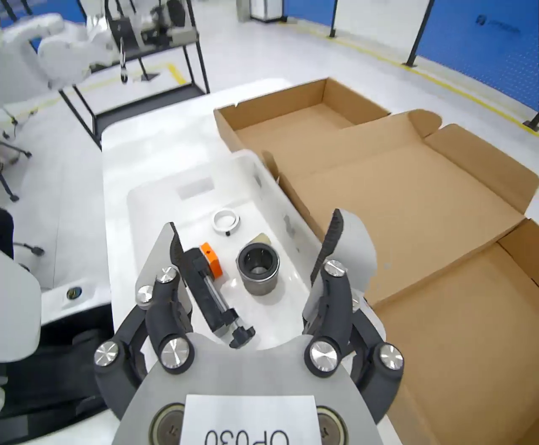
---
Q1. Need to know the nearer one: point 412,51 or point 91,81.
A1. Point 412,51

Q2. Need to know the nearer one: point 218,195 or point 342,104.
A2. Point 218,195

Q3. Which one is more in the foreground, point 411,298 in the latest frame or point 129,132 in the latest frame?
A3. Point 411,298 in the latest frame

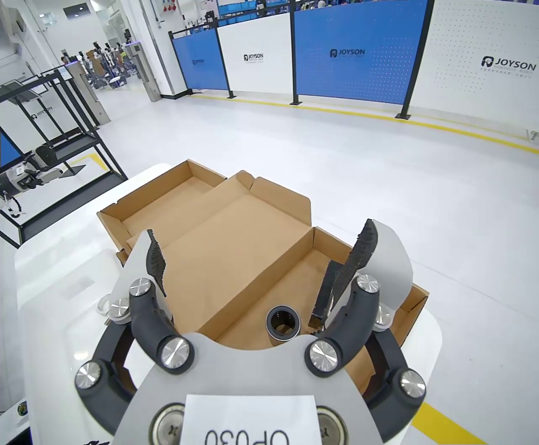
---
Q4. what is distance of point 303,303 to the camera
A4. 37.1 cm

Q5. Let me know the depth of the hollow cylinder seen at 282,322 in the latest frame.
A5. 32.3 cm

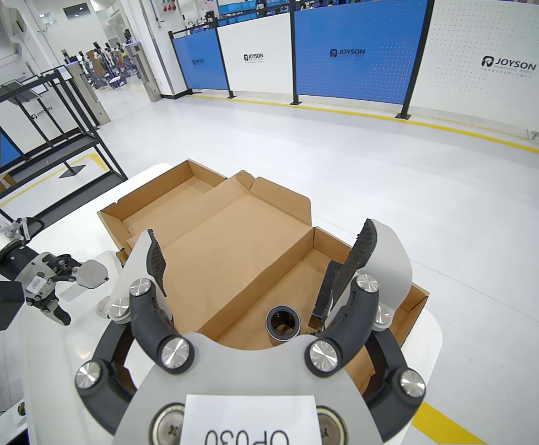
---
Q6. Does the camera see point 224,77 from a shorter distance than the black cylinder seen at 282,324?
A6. No

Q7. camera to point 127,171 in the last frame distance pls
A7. 235.3 cm

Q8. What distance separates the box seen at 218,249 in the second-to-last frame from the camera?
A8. 41.0 cm

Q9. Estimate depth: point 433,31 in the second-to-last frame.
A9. 142.8 cm

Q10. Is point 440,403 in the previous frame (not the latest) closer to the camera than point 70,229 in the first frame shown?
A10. Yes

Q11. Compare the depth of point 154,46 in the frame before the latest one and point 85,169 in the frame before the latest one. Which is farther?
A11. Point 154,46 in the frame before the latest one

